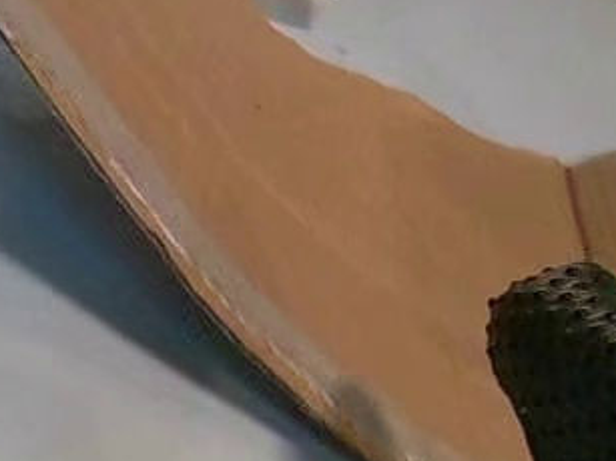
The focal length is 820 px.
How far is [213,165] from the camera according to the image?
139 millimetres

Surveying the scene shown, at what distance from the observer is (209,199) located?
13.1 cm

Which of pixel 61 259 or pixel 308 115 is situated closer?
pixel 61 259

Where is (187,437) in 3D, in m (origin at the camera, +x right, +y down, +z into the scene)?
(-0.017, 0.029, 0.112)

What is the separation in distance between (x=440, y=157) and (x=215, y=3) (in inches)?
2.82

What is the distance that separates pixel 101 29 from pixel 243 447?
0.073 metres

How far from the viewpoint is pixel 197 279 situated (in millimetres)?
116

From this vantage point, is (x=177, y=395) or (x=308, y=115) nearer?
(x=177, y=395)

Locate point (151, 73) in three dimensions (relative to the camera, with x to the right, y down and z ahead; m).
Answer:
(-0.028, -0.028, 0.142)

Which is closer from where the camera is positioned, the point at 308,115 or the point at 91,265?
the point at 91,265

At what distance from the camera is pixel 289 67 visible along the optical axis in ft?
0.652

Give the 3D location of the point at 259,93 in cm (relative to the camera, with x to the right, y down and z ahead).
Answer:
(-1.1, -3.0, 17.8)

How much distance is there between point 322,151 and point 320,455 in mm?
77

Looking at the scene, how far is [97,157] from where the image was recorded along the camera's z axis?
113 millimetres

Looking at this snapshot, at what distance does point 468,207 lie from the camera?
0.685ft

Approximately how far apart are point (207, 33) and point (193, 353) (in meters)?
0.084

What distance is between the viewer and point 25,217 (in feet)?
0.389

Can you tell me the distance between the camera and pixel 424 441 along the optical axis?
0.436 ft

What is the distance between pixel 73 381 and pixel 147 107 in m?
0.049

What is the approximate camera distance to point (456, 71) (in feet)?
0.951
